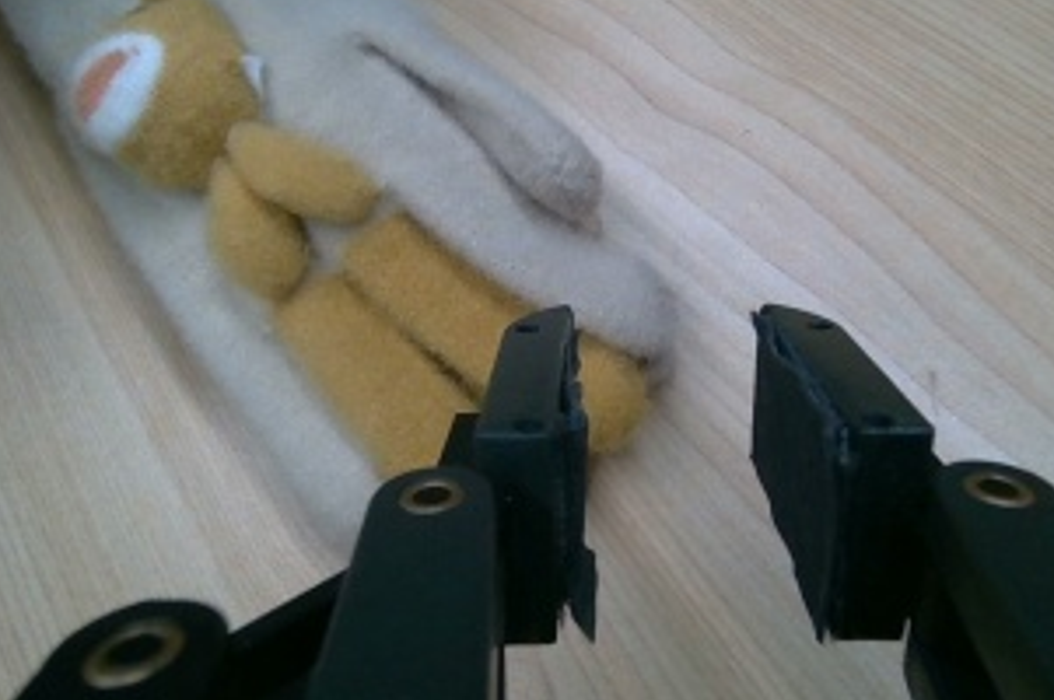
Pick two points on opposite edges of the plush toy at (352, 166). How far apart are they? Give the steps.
Physical size: about 9.4 cm
Opposite edges: (156, 293), (494, 75)
Size in pixels = sqrt((494 - 156)^2 + (293 - 75)^2) = 402 px
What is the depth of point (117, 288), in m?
0.189
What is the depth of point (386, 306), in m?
0.159
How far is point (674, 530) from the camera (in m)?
0.152
